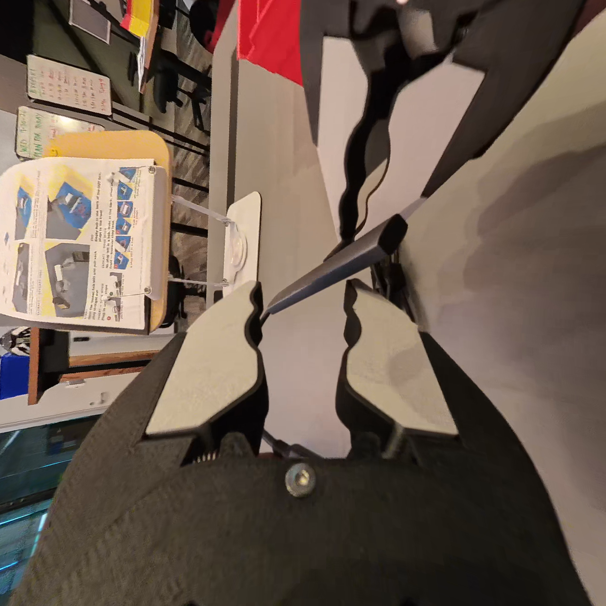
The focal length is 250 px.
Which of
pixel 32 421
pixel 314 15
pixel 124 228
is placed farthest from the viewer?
pixel 32 421

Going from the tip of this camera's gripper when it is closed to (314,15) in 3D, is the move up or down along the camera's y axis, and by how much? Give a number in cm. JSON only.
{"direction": "up", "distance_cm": 10.1}

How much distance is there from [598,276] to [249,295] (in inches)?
8.06

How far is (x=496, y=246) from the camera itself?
0.631 feet

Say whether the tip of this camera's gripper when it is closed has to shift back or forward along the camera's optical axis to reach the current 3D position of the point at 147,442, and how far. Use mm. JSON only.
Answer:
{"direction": "back", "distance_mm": 84}

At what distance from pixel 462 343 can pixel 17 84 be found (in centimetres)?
808.6

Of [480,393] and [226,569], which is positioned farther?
[480,393]

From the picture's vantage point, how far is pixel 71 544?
4.4 cm

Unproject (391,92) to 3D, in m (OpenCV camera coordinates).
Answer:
(0.038, -0.092, 0.111)

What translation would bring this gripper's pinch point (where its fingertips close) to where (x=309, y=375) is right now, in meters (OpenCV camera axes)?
(0.009, 0.114, 0.219)

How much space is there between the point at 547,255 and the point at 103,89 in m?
2.000

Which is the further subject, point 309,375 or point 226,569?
point 309,375

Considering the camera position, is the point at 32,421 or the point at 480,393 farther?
the point at 32,421

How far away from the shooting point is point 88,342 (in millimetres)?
3245

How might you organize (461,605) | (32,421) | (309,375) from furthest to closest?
1. (32,421)
2. (309,375)
3. (461,605)

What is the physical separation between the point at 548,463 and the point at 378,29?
256 millimetres

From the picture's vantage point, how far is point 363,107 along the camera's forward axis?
10.5 centimetres

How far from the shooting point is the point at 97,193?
1.401 ft

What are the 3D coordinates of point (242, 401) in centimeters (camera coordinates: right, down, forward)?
(-1.6, 2.6, 6.8)

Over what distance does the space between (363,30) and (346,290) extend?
3.93 inches

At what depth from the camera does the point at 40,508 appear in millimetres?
3638

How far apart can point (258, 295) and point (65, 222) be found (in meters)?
0.510

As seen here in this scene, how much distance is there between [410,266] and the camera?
246mm

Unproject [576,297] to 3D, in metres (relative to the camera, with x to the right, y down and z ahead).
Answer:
(0.171, -0.003, 0.159)

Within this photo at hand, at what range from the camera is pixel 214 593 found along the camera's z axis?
0.121 feet

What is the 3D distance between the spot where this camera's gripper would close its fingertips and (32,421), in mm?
4472

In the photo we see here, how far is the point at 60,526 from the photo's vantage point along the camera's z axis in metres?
0.046
